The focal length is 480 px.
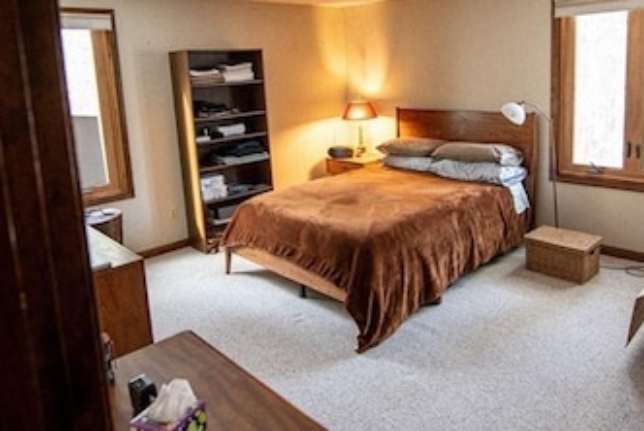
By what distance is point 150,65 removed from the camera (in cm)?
422

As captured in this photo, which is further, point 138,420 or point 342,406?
point 342,406

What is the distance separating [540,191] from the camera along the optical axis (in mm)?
3959

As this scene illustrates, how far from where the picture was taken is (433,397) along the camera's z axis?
2406mm

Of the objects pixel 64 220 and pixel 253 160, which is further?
pixel 253 160

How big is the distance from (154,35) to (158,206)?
1501 millimetres

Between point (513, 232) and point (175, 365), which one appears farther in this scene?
point (513, 232)

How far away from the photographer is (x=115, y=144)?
4.28 metres

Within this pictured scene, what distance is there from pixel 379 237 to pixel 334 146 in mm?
2802

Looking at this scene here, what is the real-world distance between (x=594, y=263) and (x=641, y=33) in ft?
5.52

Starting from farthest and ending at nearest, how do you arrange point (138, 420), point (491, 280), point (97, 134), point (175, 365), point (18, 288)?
point (97, 134)
point (491, 280)
point (175, 365)
point (138, 420)
point (18, 288)

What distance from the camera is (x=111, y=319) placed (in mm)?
2167

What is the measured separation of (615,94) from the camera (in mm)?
3343

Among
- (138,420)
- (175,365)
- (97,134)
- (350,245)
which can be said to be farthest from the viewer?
(97,134)

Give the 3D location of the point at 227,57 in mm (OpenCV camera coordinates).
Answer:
(-893, -1573, 4682)

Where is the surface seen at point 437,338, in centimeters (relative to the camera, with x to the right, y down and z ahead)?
(69, 68, 286)

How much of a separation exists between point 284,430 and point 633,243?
11.0 feet

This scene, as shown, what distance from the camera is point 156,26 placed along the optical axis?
4.17 metres

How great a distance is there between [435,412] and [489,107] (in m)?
2.77

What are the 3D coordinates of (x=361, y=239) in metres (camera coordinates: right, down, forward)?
(0.25, 0.12, 2.87)

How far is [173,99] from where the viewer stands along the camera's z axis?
444 cm

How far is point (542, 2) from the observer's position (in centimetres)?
349

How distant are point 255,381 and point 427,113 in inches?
144
